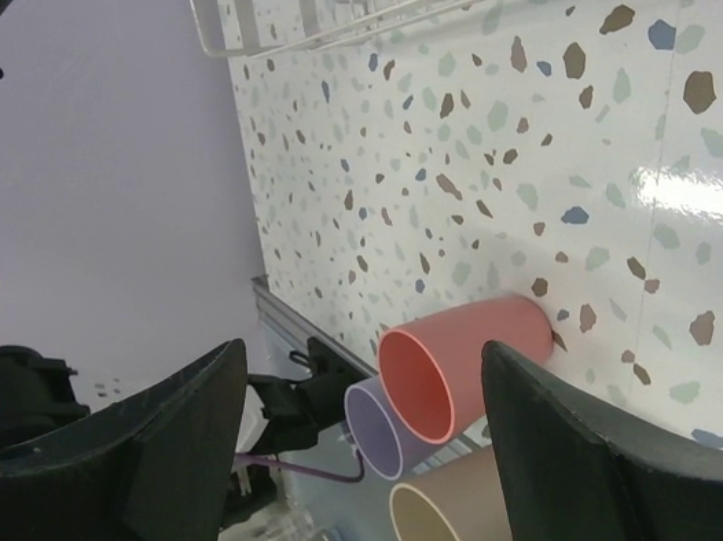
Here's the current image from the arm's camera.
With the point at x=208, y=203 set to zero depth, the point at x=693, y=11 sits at -56.4 centimeters.
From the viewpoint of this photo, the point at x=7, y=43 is 62.4 centimeters away.
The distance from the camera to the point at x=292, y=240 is 71.2 centimeters.
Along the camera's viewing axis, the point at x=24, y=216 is 68.2 centimeters out.
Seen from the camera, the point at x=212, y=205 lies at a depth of 81.1 centimeters.
